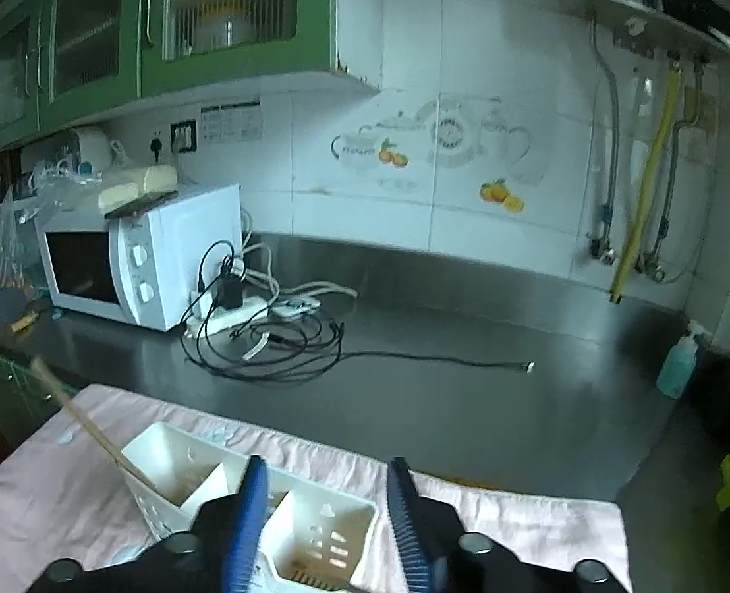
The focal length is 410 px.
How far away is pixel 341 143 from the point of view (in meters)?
0.86

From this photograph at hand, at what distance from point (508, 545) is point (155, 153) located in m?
1.17

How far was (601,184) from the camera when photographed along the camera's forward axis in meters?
0.74

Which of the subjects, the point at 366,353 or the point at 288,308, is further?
the point at 288,308

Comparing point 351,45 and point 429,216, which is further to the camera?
point 429,216

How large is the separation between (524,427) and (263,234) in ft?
2.43

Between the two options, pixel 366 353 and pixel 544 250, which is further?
pixel 544 250

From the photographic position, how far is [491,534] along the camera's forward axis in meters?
0.36

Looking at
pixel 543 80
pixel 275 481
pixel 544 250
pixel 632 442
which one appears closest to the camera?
pixel 275 481

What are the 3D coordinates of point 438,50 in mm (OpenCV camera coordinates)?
(164, -524, 733)

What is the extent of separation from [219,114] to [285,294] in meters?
0.49

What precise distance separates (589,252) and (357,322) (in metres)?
0.54

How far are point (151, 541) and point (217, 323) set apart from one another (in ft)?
1.57

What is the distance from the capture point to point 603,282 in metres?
0.81

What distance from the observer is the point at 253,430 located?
0.48m

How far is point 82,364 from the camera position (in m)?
0.62

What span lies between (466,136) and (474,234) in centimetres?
21.6

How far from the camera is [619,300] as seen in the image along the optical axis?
79.5 centimetres

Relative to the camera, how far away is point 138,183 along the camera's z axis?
0.81 metres

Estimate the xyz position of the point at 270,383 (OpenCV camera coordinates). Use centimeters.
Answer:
(-14.7, 13.4, 60.9)

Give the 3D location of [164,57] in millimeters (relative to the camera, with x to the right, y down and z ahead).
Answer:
(-326, -436, 556)

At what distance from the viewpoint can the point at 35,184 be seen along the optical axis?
868mm

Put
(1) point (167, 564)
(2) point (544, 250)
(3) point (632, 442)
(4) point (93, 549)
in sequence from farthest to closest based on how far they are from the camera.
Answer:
1. (2) point (544, 250)
2. (3) point (632, 442)
3. (4) point (93, 549)
4. (1) point (167, 564)
